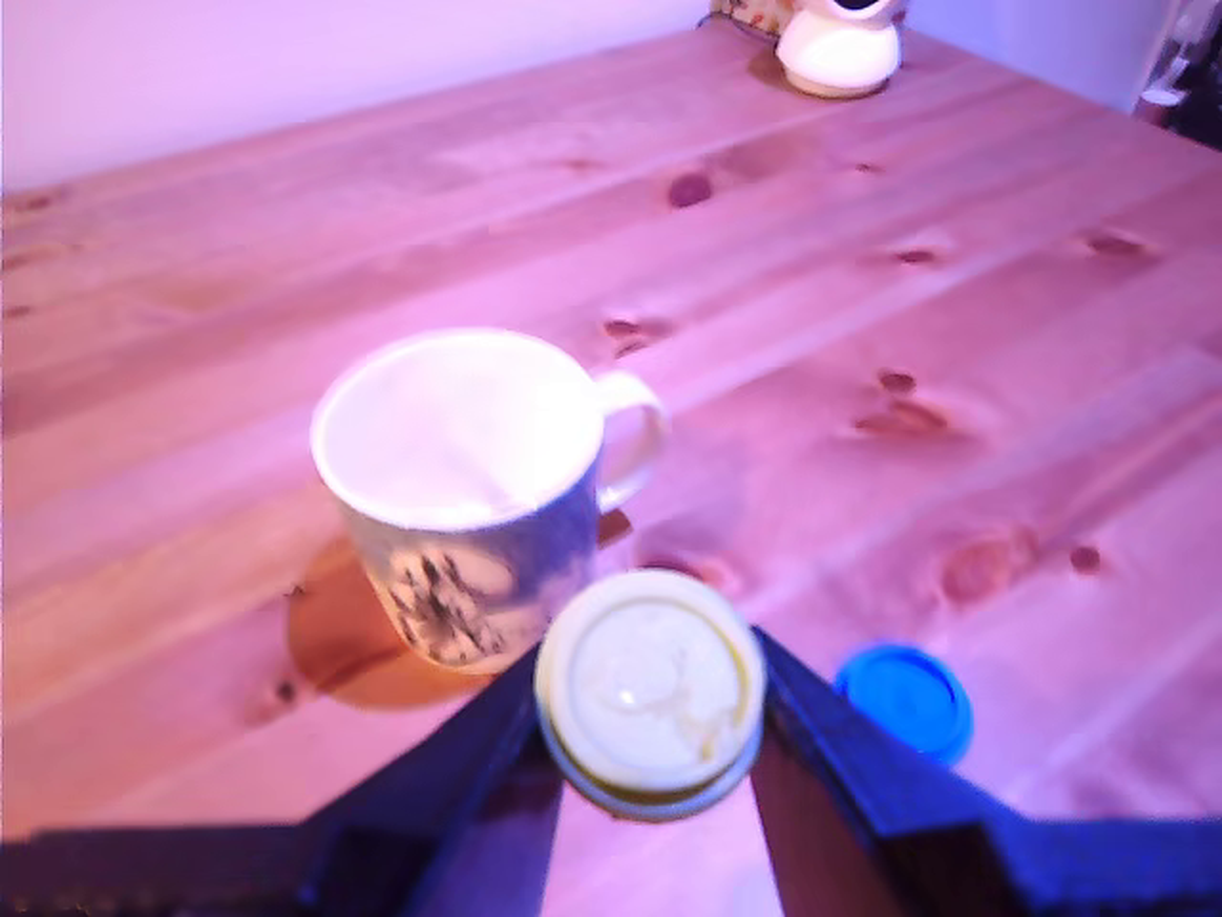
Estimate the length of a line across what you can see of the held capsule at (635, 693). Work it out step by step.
True span ≈ 2.9 cm
Opposite edges: (533, 685), (763, 704)
Apparent span = sqrt((763 - 533)^2 + (704 - 685)^2) = 231 px
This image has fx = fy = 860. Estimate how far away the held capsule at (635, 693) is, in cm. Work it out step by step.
Depth = focal length * true span / apparent span = 860 * 2.9 / 231 = 10.8 cm
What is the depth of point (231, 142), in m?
0.554
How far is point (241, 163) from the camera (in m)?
0.535
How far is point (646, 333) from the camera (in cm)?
41.2
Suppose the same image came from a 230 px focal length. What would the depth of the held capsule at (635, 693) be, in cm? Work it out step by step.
Depth = focal length * true span / apparent span = 230 * 2.9 / 231 = 2.9 cm
